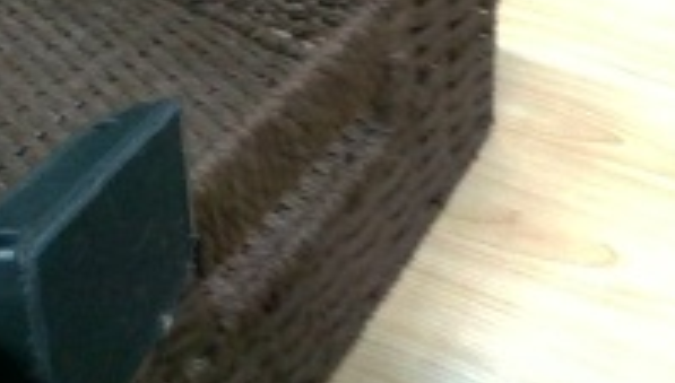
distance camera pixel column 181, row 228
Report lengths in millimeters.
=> It's roughly 93 millimeters from the lens.
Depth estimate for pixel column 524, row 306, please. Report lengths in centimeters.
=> Depth: 27.2 centimeters.
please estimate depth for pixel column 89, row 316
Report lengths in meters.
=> Its depth is about 0.075 meters.
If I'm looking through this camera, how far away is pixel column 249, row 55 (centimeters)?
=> Around 37.9 centimeters.
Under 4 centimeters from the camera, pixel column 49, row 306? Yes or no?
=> No.
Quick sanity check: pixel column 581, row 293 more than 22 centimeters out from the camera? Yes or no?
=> Yes.
